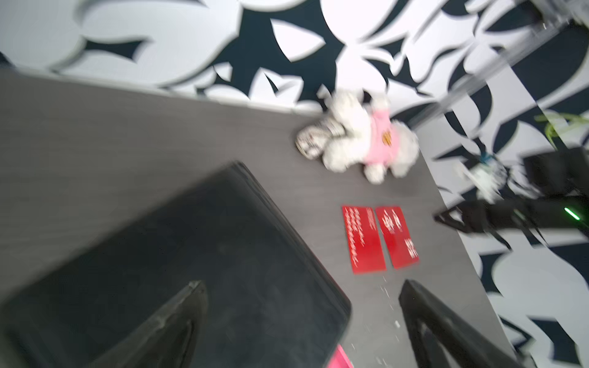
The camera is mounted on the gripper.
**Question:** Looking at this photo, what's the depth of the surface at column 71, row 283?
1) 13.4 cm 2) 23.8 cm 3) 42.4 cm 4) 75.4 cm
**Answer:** 1

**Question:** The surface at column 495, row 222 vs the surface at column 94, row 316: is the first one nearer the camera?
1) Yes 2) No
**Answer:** 2

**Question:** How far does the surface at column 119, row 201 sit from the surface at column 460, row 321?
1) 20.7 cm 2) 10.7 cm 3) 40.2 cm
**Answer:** 3

